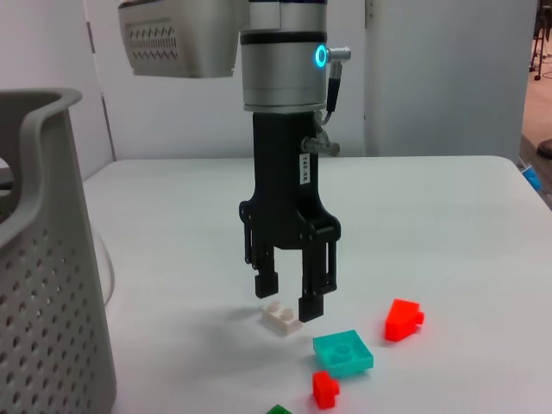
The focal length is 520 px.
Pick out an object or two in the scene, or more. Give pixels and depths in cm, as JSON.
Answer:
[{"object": "small white block", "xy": [283, 317], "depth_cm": 39.5}]

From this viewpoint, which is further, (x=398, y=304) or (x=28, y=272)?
(x=398, y=304)

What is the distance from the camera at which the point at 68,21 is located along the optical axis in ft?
2.34

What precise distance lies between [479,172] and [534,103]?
3750mm

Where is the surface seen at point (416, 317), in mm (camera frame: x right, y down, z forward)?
(105, 77, 380)

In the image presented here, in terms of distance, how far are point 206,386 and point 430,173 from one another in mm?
452

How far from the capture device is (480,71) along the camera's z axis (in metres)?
0.77

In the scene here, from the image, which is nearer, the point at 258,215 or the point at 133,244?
the point at 258,215

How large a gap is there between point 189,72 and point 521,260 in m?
0.35

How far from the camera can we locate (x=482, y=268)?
0.46 metres

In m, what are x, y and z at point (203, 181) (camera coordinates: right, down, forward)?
(-0.091, -0.039, 0.714)

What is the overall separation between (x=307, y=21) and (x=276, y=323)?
220 mm

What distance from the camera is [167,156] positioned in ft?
2.72

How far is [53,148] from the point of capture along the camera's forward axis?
0.24 metres

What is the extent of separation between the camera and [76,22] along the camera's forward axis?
0.73 meters

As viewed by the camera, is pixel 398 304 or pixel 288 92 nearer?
pixel 288 92

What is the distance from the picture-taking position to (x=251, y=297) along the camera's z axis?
17.29 inches

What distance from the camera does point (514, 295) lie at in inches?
16.58
